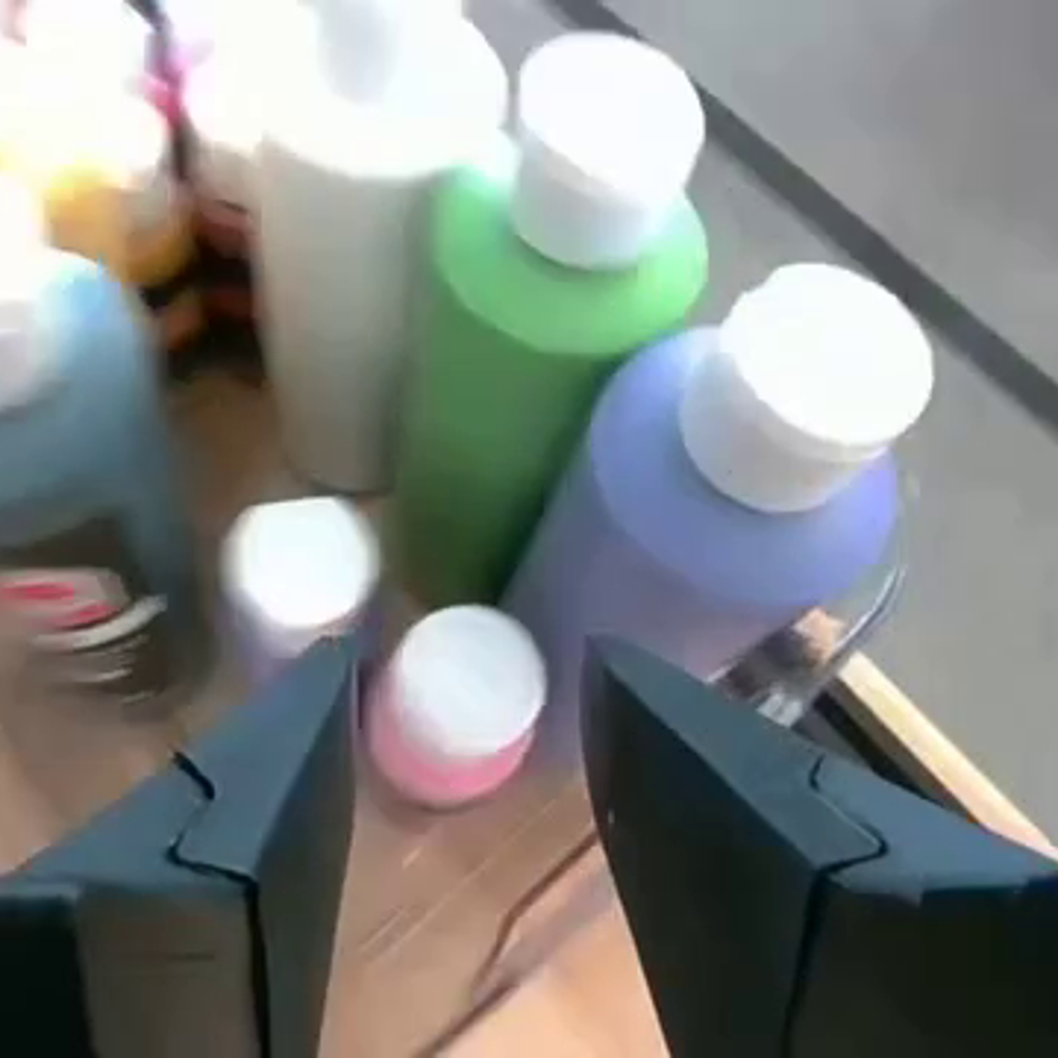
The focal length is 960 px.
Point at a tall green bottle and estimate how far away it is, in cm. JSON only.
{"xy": [568, 254], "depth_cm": 15.7}
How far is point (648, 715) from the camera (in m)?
0.086
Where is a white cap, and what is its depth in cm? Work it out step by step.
Position in the image: (809, 377)
Edges: (698, 463), (902, 309)
Apparent span = sqrt((902 - 698)^2 + (463 - 309)^2) = 256 px
Real span ≈ 3.3 cm
Depth = focal length * real span / apparent span = 960 * 3.3 / 256 = 12.4 cm
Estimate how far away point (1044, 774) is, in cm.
115.4
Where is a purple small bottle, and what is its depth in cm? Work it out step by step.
Position in the image: (718, 518)
Edges: (621, 373), (786, 620)
Apparent span = sqrt((786 - 621)^2 + (620 - 373)^2) = 297 px
Real span ≈ 4.6 cm
Depth = focal length * real span / apparent span = 960 * 4.6 / 297 = 14.9 cm
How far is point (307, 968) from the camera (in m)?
0.079
